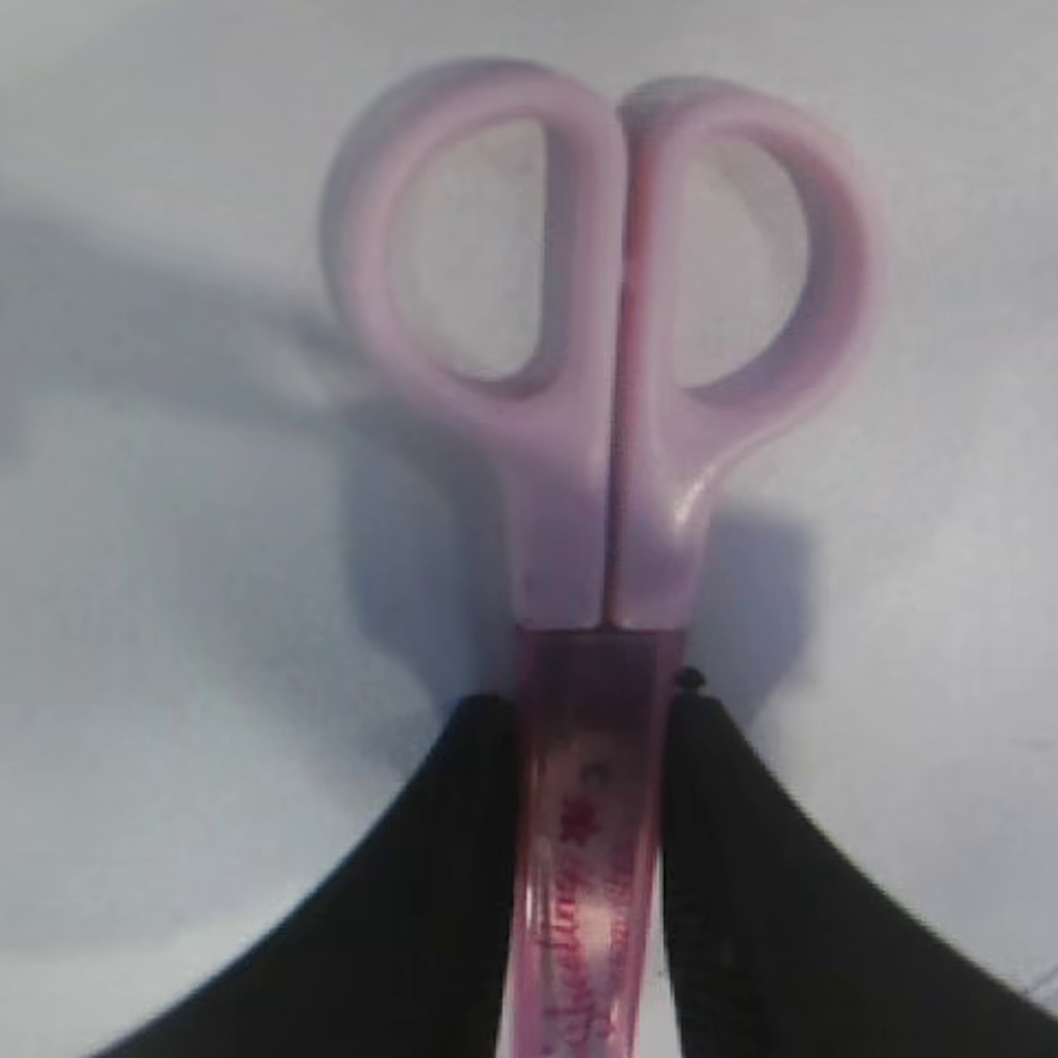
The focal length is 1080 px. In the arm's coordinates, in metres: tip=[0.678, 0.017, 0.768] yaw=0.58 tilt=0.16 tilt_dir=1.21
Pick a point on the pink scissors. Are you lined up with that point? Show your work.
Pink scissors: pixel (602, 386)
Going straight down, the gripper lands at: (590, 779)
Offset right in the picture ≈ 0.000 m
Offset up in the picture ≈ 0.044 m
Picture right, in the arm's axes = (cos(yaw), sin(yaw)) = (cos(0.58), sin(0.58)) = (0.836, 0.548)
Picture up, in the arm's axes = (-sin(yaw), cos(yaw)) = (-0.548, 0.836)
Move = offset right × picture right + offset up × picture up = 0.000 × (0.836, 0.548) + 0.044 × (-0.548, 0.836) = (-0.024, 0.037) m
Goal = tip + move = (0.678, 0.017) + (-0.024, 0.037) = (0.654, 0.054) m
Length of the move = √((-0.024)² + 0.037²) = 0.044 m
Lined up (within 0.02 m)? 0.044 ≥ 0.02, so no
